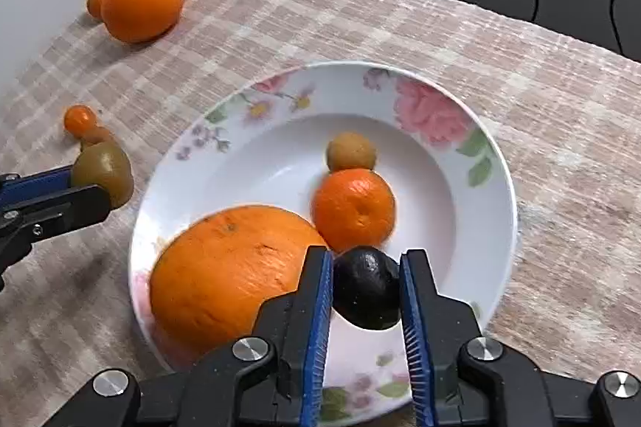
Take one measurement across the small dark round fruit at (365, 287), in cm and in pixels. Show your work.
Physical size ≈ 2.3 cm
Endpoints: (365, 328), (367, 245)
Size in the image = √((367 - 365)² + (328 - 245)²) = 83 px
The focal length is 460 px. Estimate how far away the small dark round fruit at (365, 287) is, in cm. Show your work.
Depth = focal length · physical size / size in the image = 460 · 2.3 / 83 = 12.7 cm
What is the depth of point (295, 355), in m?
0.077
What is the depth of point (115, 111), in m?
0.312
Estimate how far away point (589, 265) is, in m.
0.183
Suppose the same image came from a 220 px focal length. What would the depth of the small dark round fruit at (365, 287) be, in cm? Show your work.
Depth = focal length · physical size / size in the image = 220 · 2.3 / 83 = 6.1 cm
